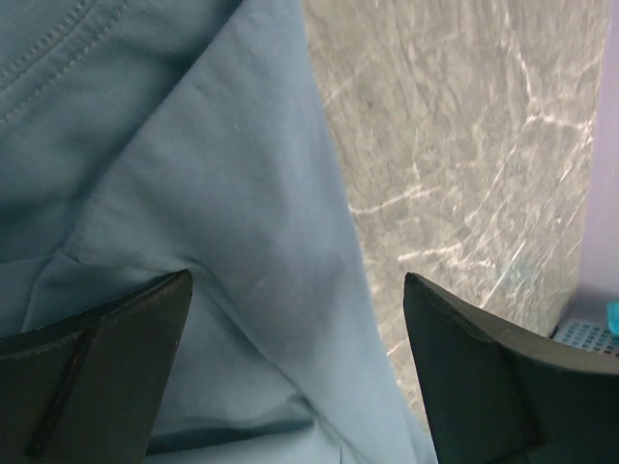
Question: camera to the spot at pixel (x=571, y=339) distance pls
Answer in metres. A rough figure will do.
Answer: 0.59 m

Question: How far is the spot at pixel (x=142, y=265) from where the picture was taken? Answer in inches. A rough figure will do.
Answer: 5 in

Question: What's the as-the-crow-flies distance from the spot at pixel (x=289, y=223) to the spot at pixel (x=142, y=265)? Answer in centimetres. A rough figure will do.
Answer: 6 cm

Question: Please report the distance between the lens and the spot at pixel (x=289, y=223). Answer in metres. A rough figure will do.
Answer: 0.17 m

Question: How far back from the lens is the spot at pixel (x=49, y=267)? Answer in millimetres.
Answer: 118 mm

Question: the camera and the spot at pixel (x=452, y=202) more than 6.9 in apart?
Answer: yes

